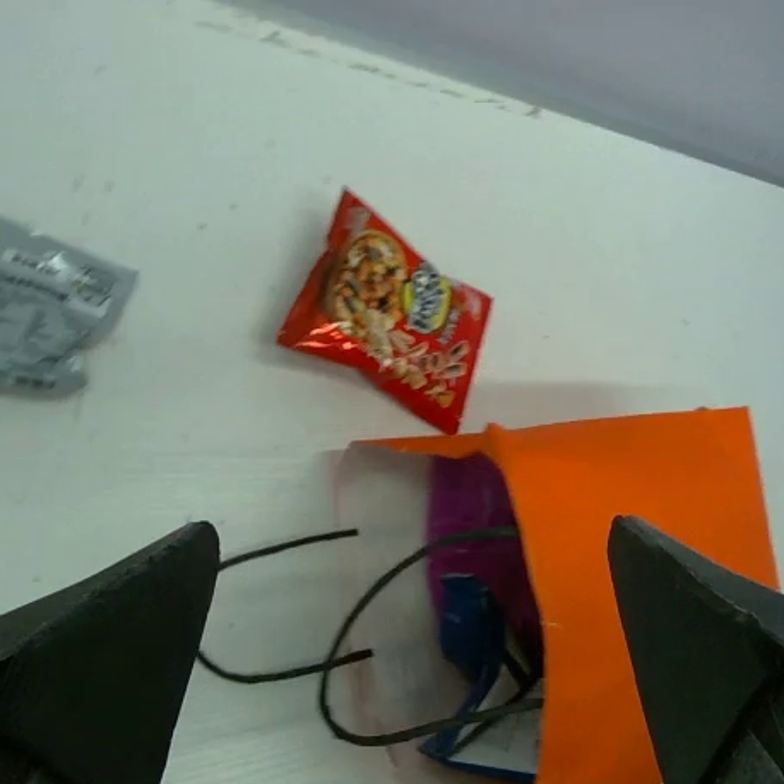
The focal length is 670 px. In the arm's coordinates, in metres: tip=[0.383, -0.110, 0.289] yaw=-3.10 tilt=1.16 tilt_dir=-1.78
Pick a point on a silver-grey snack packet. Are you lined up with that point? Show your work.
Silver-grey snack packet: pixel (7, 308)
Spot straight below the gripper: (193, 563)
Error right in the image ≈ -0.107 m
Error up in the image ≈ 0.127 m
Image right, in the arm's axes = (cos(yaw), sin(yaw)) = (cos(-3.10), sin(-3.10)) = (-0.999, -0.042)
Image up, in the arm's axes = (-sin(yaw), cos(yaw)) = (0.042, -0.999)
Move = error right * image right + error up * image up = -0.107 * (-0.999, -0.042) + 0.127 * (0.042, -0.999) = (0.112, -0.122) m
Goal = tip + move = (0.383, -0.110) + (0.112, -0.122) = (0.495, -0.232) m
Distance to move = sqrt(0.112^2 + (-0.122)^2) = 0.166 m
Lined up (within 0.02 m)? 0.166 >= 0.02, so no
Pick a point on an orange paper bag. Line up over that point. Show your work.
Orange paper bag: pixel (682, 471)
Spot straight below the gripper: (193, 563)
Error right in the image ≈ 0.239 m
Error up in the image ≈ 0.051 m
Image right, in the arm's axes = (cos(yaw), sin(yaw)) = (cos(-3.10), sin(-3.10)) = (-0.999, -0.042)
Image up, in the arm's axes = (-sin(yaw), cos(yaw)) = (0.042, -0.999)
Move = error right * image right + error up * image up = 0.239 * (-0.999, -0.042) + 0.051 * (0.042, -0.999) = (-0.237, -0.061) m
Goal = tip + move = (0.383, -0.110) + (-0.237, -0.061) = (0.146, -0.171) m
Distance to move = sqrt((-0.237)^2 + (-0.061)^2) = 0.245 m
Already lined up (within 0.02 m)? 0.245 >= 0.02, so no
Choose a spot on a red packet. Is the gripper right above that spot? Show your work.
Red packet: pixel (377, 312)
Spot straight below the gripper: (193, 563)
Error right in the image ≈ 0.091 m
Error up in the image ≈ 0.155 m
Image right, in the arm's axes = (cos(yaw), sin(yaw)) = (cos(-3.10), sin(-3.10)) = (-0.999, -0.042)
Image up, in the arm's axes = (-sin(yaw), cos(yaw)) = (0.042, -0.999)
Move = error right * image right + error up * image up = 0.091 * (-0.999, -0.042) + 0.155 * (0.042, -0.999) = (-0.084, -0.159) m
Goal = tip + move = (0.383, -0.110) + (-0.084, -0.159) = (0.299, -0.269) m
Distance to move = sqrt((-0.084)^2 + (-0.159)^2) = 0.180 m
Lined up (within 0.02 m)? 0.180 >= 0.02, so no
